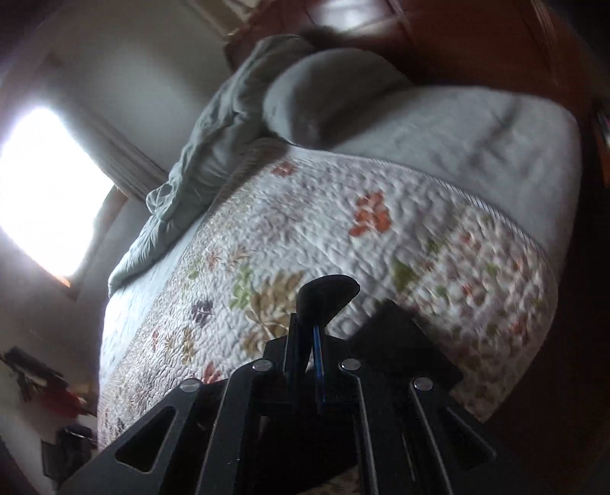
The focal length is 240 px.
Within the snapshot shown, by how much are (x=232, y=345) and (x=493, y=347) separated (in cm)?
33.4

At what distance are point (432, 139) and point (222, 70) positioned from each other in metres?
2.210

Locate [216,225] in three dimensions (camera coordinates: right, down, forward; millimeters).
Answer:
(-251, -96, 620)

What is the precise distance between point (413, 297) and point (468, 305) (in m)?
0.060

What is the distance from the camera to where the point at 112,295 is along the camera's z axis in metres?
1.320

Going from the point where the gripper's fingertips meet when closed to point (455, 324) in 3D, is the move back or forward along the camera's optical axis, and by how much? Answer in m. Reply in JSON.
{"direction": "forward", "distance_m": 0.050}

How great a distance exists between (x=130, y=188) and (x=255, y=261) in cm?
184.2

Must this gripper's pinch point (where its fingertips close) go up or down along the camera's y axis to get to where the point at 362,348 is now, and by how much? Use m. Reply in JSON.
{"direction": "down", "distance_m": 0.043}

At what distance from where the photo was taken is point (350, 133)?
453 millimetres

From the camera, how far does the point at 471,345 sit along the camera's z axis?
0.529 feet

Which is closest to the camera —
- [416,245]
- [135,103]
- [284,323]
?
[416,245]

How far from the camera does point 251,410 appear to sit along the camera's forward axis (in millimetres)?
58

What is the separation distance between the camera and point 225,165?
0.633 metres

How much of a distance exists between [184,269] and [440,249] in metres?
0.651

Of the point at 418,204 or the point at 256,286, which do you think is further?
the point at 256,286

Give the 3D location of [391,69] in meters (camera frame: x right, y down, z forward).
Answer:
(0.228, -0.508, 0.438)

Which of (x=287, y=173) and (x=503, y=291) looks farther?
(x=287, y=173)

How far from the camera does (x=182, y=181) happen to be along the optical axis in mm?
710

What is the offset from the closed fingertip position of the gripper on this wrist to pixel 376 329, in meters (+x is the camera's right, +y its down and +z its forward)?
(0.067, 0.031, 0.082)

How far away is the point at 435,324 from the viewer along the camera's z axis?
0.193m

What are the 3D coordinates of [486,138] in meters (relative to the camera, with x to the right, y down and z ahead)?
(0.275, -0.184, 0.241)

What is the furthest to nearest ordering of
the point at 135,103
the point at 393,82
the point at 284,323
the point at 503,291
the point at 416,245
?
the point at 135,103 → the point at 393,82 → the point at 284,323 → the point at 416,245 → the point at 503,291

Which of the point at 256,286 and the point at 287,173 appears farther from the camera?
the point at 287,173

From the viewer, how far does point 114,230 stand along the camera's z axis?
1635 mm

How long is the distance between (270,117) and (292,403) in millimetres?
640

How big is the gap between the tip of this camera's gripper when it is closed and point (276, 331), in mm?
177

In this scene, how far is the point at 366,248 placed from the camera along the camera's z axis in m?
0.275
